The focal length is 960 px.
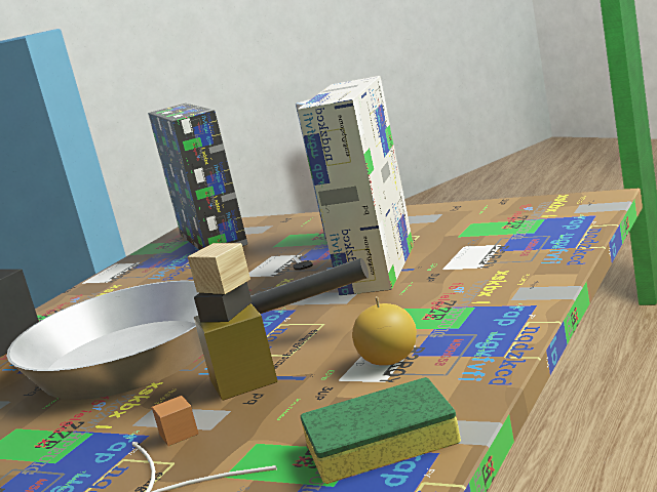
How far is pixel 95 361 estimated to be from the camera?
42.37 inches

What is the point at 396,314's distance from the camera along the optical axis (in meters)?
0.891

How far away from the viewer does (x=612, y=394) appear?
2.466 m

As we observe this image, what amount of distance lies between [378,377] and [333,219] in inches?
10.16

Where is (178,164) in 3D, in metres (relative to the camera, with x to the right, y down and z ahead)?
(-0.219, -0.119, 1.400)

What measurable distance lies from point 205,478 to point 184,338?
23.8 cm

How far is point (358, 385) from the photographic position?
881 millimetres

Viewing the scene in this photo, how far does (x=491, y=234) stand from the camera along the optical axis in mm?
1224

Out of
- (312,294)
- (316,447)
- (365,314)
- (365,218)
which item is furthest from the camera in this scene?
(365,218)

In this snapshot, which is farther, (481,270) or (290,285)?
(481,270)

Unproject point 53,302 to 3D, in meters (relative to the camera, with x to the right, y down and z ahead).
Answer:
(-0.383, 0.080, 1.346)

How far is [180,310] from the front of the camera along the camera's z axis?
3.772 ft

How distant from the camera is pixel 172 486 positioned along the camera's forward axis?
0.770m

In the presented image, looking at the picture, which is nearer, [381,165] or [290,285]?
[290,285]

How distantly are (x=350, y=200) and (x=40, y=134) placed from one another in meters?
1.570

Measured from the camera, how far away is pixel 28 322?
120.8cm

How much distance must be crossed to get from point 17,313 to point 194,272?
38.7cm

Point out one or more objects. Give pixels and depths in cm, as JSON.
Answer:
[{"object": "cube", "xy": [219, 268], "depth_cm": 89.1}, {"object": "sponge", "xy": [379, 429], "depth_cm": 73.2}, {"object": "box", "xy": [197, 175], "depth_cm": 137.3}]
